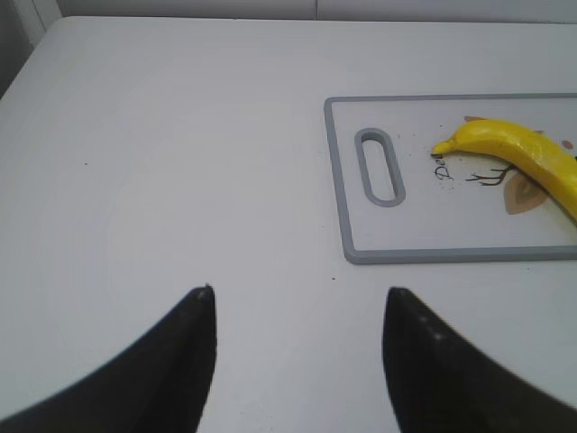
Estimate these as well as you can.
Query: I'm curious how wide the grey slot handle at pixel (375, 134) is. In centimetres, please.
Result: Just about 4.0 centimetres.
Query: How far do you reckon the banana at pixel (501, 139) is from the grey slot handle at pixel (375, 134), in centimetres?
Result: Best guess: 12.6 centimetres.
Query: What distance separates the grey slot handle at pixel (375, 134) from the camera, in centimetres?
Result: Around 49.2 centimetres.
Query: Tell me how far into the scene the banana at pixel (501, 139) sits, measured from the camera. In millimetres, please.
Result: Looks like 449 millimetres.
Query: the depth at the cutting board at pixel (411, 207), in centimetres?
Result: I'd say 42.6 centimetres.
